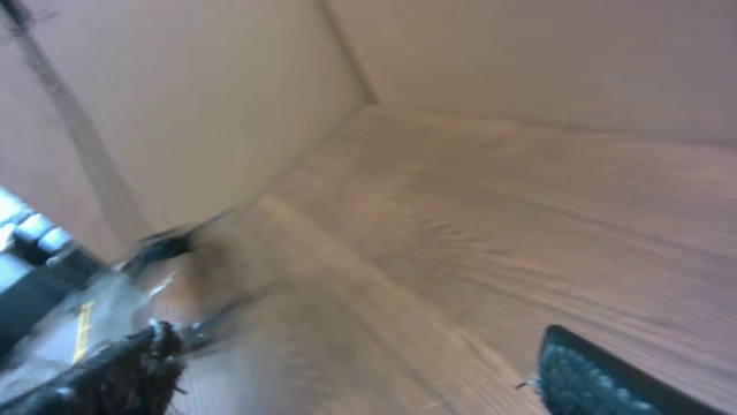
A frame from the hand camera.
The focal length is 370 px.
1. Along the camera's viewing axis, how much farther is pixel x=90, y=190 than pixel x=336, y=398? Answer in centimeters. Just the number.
30.3
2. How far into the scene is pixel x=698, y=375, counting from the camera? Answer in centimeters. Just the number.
31.7
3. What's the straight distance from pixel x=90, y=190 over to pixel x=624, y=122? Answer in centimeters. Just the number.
98.2
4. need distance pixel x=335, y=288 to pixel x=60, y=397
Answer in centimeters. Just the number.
55.9
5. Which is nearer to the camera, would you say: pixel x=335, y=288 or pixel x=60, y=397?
pixel x=60, y=397
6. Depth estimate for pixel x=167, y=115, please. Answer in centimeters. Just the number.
81.5
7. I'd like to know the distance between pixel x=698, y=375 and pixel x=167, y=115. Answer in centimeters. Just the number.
93.9
